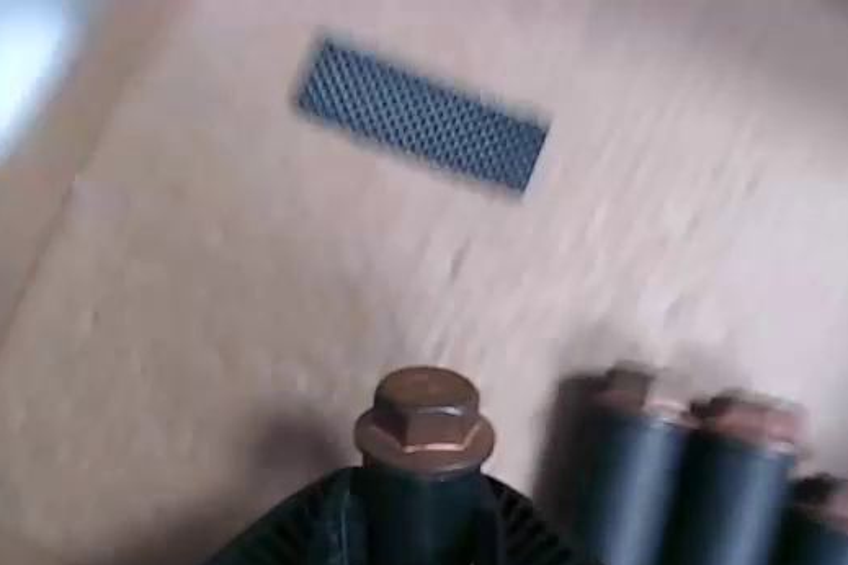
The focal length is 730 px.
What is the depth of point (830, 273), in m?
0.150
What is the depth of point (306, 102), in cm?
14.5
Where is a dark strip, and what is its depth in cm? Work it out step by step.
Pixel: (419, 111)
Endpoints: (302, 71), (537, 164)
Size in pixels = sqrt((537 - 302)**2 + (164 - 71)**2) = 253 px
Actual size ~ 5.0 cm
Depth = focal length * actual size / size in pixels = 730 * 5.0 / 253 = 14.4 cm
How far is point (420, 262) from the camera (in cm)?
14.5
